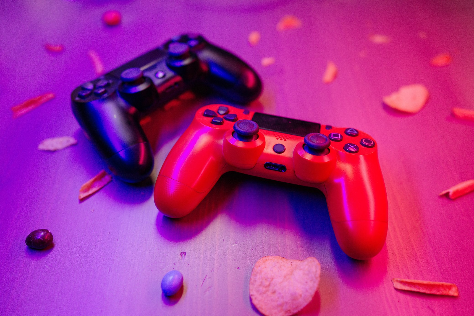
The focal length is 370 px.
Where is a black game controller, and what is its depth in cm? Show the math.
Position in the image: (153, 91)
Edge pixels: (86, 134), (232, 55)
Size in pixels = √((232 - 86)² + (134 - 55)²) = 166 px
Physical size ≈ 13.9 cm
Depth = focal length · physical size / size in pixels = 370 · 13.9 / 166 = 31.0 cm
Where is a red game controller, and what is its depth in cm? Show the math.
Position in the image: (281, 163)
Edge pixels: (173, 146), (386, 193)
Size in pixels = √((386 - 173)² + (193 - 146)²) = 218 px
Physical size ≈ 15.4 cm
Depth = focal length · physical size / size in pixels = 370 · 15.4 / 218 = 26.1 cm
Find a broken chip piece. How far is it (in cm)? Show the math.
Position in the image: (425, 286)
Edge pixels: (391, 282), (457, 290)
Size in pixels = √((457 - 391)² + (290 - 282)²) = 66 px
Physical size ≈ 4.4 cm
Depth = focal length · physical size / size in pixels = 370 · 4.4 / 66 = 24.7 cm
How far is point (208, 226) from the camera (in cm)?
27.6
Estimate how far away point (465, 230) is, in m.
0.28
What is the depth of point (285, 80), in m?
0.40
